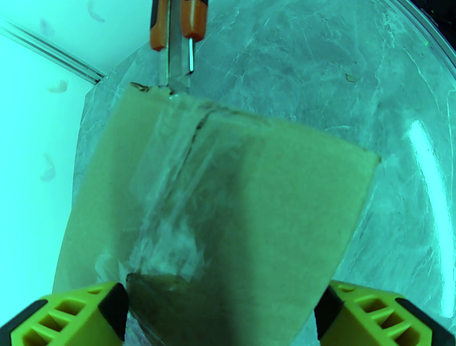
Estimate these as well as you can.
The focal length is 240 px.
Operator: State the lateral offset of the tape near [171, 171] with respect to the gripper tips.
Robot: 2.2 cm left
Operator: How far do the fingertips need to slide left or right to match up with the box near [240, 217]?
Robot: 0.3 cm right
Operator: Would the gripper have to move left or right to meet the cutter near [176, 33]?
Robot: Left
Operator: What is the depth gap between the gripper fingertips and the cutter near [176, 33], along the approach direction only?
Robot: Roughly 6.0 cm
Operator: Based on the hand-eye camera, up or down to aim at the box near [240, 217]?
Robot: Up
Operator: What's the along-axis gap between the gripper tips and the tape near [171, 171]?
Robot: Roughly 2.6 cm
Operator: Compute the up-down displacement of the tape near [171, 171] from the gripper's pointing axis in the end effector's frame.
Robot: 4.4 cm up
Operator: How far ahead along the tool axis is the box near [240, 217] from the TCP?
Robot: Roughly 0.5 cm
